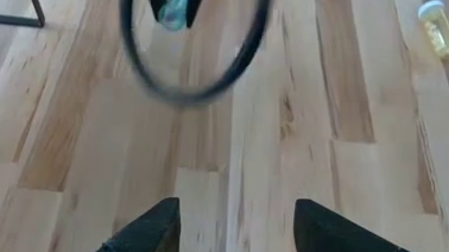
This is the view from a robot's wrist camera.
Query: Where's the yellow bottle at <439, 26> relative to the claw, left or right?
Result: right
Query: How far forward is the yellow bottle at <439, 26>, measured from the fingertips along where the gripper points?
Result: 344 millimeters
